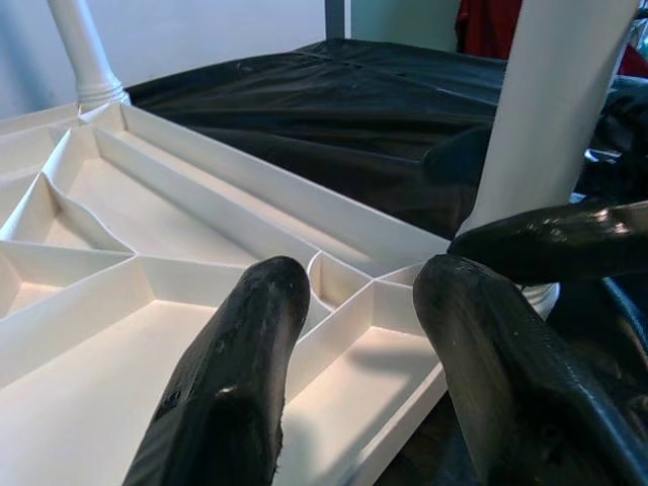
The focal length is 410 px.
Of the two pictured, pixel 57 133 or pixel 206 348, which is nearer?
pixel 206 348

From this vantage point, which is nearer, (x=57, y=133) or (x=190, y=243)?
(x=190, y=243)

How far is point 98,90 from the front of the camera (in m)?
0.424

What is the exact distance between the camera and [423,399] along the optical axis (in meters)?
0.150

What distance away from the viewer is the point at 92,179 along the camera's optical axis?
352 millimetres

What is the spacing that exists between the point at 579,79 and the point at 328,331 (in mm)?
131

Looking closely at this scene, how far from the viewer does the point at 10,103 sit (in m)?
0.474

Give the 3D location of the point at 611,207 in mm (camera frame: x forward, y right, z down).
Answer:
(115, 80, -11)

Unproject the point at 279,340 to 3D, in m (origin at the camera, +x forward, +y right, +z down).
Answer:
(0.074, -0.009, 0.017)

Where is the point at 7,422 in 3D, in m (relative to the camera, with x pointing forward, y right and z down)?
(0.170, -0.134, 0.074)

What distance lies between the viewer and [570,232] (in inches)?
4.56

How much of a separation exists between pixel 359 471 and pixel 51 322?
0.156 meters

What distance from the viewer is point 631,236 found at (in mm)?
112

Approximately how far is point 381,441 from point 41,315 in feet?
0.526

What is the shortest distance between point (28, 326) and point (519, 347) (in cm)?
20.6

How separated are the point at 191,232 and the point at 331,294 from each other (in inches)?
4.95

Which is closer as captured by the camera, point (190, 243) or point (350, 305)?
point (350, 305)

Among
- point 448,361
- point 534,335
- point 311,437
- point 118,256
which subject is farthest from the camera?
point 118,256

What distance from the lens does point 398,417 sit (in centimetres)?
13.9

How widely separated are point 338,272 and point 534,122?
0.111 metres

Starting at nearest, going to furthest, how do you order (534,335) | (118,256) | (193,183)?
(534,335) < (118,256) < (193,183)

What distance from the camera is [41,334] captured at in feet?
0.620

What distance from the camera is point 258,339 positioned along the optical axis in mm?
67
